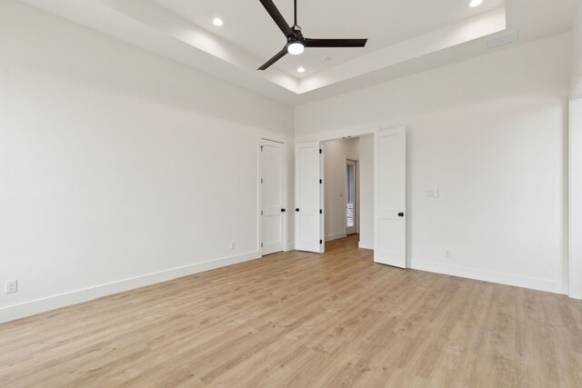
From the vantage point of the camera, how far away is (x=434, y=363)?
2.08 m

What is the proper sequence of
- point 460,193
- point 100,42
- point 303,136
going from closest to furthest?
point 100,42 → point 460,193 → point 303,136

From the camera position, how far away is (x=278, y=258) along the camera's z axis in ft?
18.0

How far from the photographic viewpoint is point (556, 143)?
352cm

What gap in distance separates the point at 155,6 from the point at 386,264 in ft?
17.3

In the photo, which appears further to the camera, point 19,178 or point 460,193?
point 460,193

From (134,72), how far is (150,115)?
61 centimetres

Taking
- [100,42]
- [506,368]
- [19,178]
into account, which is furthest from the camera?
[100,42]

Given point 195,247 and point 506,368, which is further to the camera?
point 195,247

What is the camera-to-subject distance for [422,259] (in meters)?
4.60

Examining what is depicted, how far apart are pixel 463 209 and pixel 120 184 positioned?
5073 mm

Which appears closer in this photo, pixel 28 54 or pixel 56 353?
pixel 56 353

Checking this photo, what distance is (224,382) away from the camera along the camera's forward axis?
1882 millimetres

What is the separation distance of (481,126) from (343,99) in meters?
2.60

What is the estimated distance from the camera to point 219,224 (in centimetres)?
483

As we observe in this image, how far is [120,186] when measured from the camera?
3.63m

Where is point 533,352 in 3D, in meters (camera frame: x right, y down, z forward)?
(2.01, 1.31, 2.22)

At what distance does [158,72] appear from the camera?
4043 millimetres

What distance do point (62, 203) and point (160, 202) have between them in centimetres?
115

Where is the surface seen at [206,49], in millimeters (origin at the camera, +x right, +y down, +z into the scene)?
(-1255, -2158, 3990)

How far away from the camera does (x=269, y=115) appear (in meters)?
5.85

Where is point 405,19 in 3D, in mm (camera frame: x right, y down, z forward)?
(1580, -2417, 3701)

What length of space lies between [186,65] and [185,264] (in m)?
3.25
